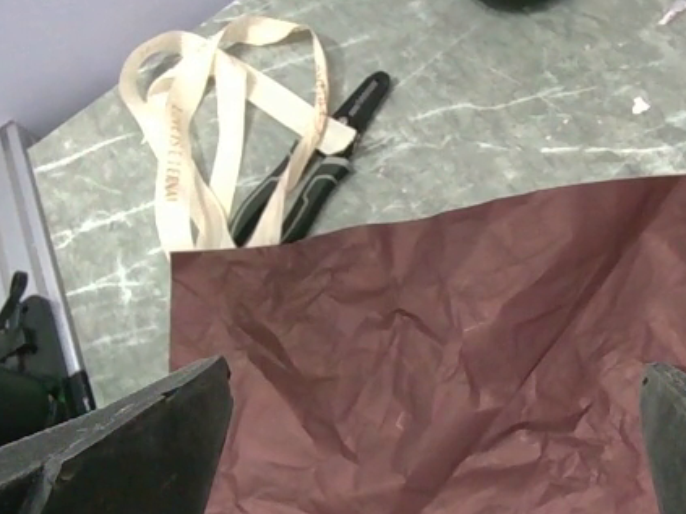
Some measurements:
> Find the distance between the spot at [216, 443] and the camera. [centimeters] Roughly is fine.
15 centimeters.
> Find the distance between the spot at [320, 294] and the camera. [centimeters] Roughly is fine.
46 centimeters.
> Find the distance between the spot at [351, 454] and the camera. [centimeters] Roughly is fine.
42 centimeters.
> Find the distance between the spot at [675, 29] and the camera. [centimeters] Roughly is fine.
45 centimeters.
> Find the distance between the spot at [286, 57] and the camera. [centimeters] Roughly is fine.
59 centimeters.
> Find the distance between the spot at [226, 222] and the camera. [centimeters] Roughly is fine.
54 centimeters.
